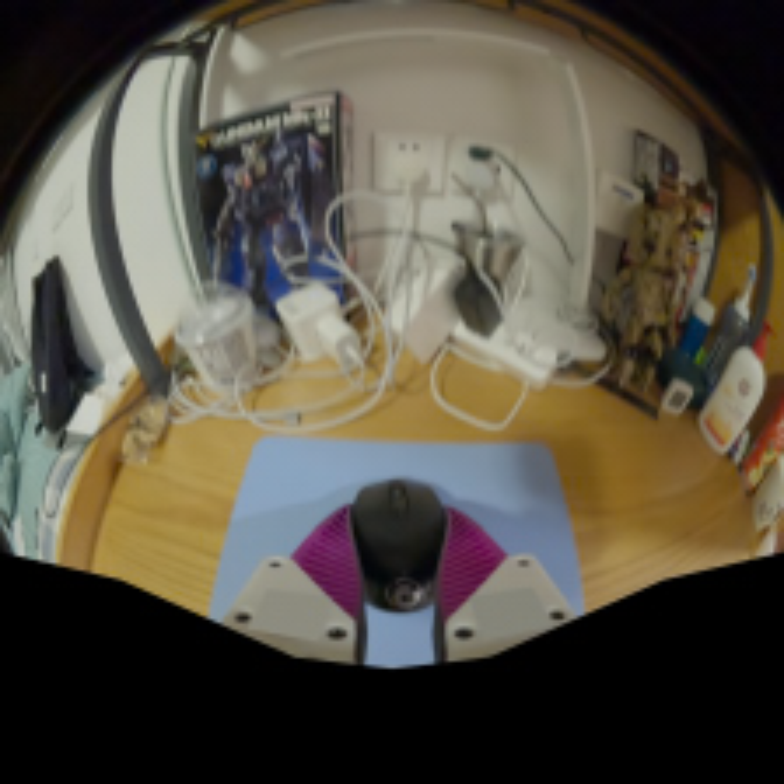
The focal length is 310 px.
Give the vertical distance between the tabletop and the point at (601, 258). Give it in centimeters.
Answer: Its height is 10.5 centimetres.
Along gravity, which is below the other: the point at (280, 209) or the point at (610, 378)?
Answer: The point at (610, 378) is lower.
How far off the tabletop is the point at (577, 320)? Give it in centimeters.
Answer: Its height is 2.9 centimetres.
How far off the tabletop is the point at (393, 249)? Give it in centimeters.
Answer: It's 7.9 centimetres up.
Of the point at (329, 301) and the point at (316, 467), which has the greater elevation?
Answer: The point at (329, 301) is higher.
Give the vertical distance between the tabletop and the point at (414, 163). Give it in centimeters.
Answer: It's 20.5 centimetres up.
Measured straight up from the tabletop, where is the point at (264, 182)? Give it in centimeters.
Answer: It's 20.3 centimetres up.
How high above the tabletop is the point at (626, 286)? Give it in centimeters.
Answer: It's 10.3 centimetres up.
